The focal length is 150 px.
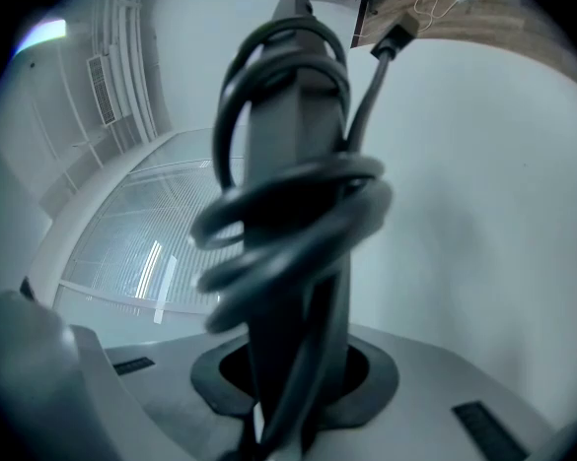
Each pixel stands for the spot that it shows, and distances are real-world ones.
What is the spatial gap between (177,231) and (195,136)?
1.500 metres

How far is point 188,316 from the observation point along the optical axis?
0.407m

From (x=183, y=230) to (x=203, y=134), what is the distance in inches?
59.83

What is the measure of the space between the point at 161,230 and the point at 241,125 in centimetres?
169.6

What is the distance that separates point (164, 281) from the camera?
47.7 cm

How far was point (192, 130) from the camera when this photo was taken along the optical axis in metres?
1.668

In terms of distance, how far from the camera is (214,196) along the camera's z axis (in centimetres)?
80.0

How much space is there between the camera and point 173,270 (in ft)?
1.677

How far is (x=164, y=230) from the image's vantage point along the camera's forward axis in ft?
2.078

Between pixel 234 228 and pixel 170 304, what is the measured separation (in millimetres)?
405

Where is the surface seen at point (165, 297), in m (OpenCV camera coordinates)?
(-0.460, 0.237, 0.433)

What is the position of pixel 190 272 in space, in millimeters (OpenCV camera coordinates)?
(-383, 156, 514)

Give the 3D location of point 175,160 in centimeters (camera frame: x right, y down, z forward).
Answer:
(-98.2, -62.2, 107.9)

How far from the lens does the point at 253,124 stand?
93 millimetres

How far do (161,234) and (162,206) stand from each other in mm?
238

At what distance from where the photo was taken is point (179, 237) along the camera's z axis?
0.612 metres

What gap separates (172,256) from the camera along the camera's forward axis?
1.806ft
